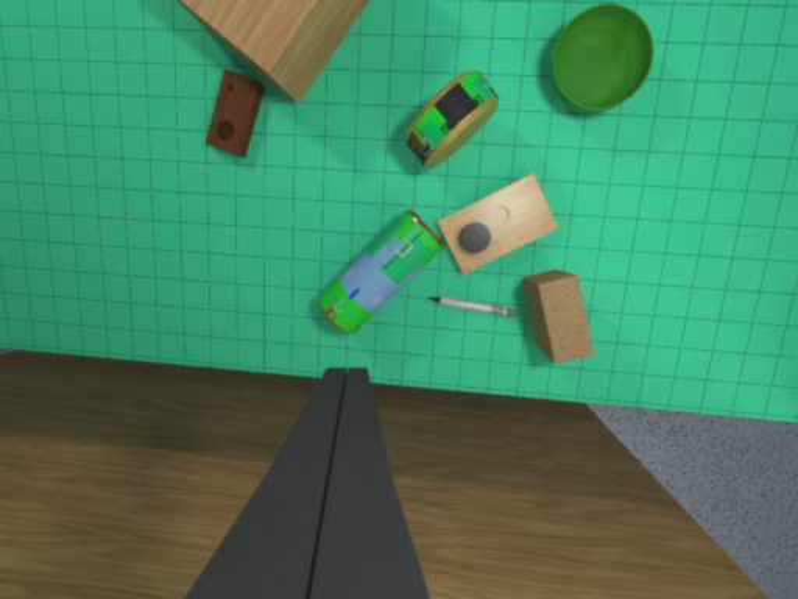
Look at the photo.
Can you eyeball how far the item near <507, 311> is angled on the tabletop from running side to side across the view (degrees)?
9
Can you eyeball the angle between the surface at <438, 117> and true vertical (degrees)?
70
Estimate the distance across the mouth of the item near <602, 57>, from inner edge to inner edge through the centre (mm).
82
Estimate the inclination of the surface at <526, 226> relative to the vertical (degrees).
90
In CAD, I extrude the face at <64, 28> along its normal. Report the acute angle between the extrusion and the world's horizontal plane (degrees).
90
